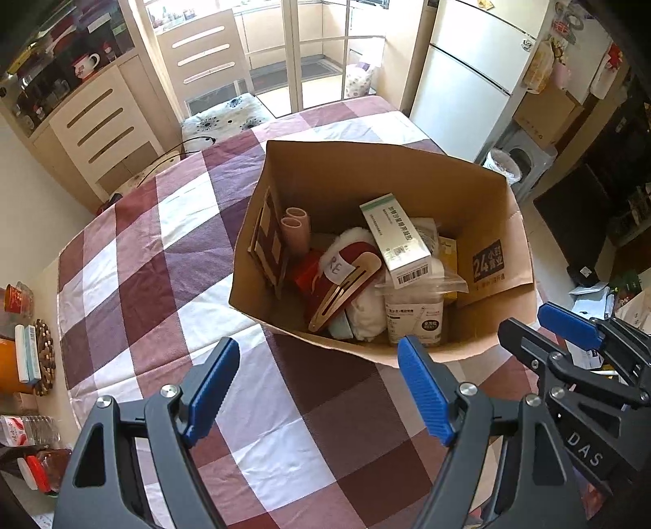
**Question:** Which one is more distant from the lens: the woven checked cloth tablecloth located at (171, 261) or the matt corrugated cardboard box located at (406, 179)?
**Answer:** the woven checked cloth tablecloth

**Question:** What's the 3D distance the spot at (495, 314) to the matt corrugated cardboard box located at (406, 179)?
**Answer:** 154 millimeters

**Question:** How far off is the gold hair clip located at (343, 291) from whoever took this picture?
**Answer:** 236 millimeters

**Question:** Estimate the distance that separates the white carton located at (396, 240) and the gold hair clip located at (343, 291).
**Answer:** 70 millimeters

**Question:** How far into the scene is the spot at (123, 219), counting from the camera?
**Answer:** 356 millimeters

**Question:** What's the camera's distance to the spot at (252, 287)?
**Answer:** 182 millimeters

**Question:** What distance separates the white carton located at (396, 240) from the camera?
**Answer:** 201 millimeters

**Question:** Quick check: how far is the woven checked cloth tablecloth located at (171, 261) from the spot at (252, 287)?
**Answer:** 225 millimeters

